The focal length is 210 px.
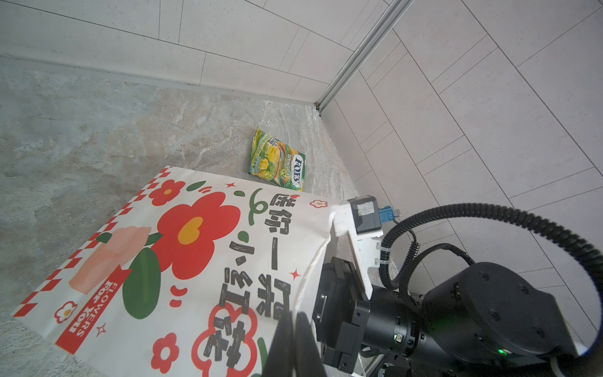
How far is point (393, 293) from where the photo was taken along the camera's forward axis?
22.1 cm

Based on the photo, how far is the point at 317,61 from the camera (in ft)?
2.15

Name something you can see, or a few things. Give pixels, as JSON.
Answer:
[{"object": "white cord handle", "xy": [305, 283]}]

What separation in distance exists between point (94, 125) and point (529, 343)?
23.69 inches

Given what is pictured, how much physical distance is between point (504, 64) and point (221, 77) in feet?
2.22

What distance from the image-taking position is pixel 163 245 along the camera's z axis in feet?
0.65

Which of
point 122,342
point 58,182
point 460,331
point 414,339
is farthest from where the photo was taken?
point 58,182

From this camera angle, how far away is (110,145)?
1.209ft

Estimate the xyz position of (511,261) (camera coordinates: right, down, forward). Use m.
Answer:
(0.547, 0.140, 0.522)

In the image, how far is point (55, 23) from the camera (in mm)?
350

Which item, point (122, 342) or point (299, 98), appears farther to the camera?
point (299, 98)

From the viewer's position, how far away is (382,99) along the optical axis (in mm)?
676

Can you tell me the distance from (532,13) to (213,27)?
2.188 ft

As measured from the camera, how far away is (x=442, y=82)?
560mm

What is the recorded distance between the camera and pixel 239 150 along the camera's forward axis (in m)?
0.52

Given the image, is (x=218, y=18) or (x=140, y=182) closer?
(x=140, y=182)

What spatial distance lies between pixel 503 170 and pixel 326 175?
42.8cm

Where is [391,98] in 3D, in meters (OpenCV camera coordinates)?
(0.312, -0.299, 0.659)
